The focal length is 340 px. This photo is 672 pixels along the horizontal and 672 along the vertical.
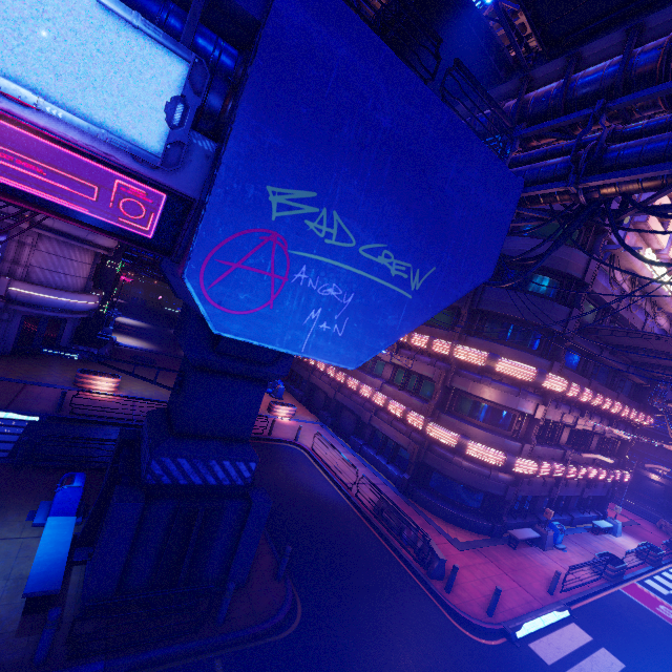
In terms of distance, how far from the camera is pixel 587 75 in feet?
33.1

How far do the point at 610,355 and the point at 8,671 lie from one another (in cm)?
2904

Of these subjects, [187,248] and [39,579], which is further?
[39,579]

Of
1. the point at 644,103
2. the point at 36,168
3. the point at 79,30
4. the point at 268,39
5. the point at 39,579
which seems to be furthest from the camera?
the point at 644,103

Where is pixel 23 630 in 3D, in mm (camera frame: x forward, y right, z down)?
(7047, -6551, 6177)

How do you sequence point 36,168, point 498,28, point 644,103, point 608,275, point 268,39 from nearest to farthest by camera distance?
point 36,168, point 268,39, point 644,103, point 498,28, point 608,275

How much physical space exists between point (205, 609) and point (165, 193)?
10.1m

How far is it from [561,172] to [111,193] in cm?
1161

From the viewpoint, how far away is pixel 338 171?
6.35 metres

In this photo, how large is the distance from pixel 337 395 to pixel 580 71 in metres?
23.1

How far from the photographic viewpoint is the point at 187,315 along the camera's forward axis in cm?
939

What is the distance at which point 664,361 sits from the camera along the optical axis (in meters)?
21.0

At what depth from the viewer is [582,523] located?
82.8 feet

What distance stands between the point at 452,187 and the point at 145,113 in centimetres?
625

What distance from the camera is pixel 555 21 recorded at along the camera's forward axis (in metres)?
10.1

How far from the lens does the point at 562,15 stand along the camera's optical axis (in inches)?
391

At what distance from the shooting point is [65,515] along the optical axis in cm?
994

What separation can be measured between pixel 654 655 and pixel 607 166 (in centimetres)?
1870

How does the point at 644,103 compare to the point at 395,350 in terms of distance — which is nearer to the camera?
the point at 644,103

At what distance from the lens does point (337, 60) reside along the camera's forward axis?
5926mm

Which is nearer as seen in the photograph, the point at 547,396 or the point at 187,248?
the point at 187,248

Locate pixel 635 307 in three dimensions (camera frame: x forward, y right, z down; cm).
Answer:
(2236, 1995, -192)

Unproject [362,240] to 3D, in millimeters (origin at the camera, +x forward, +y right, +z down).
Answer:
(6918, 551, -1956)
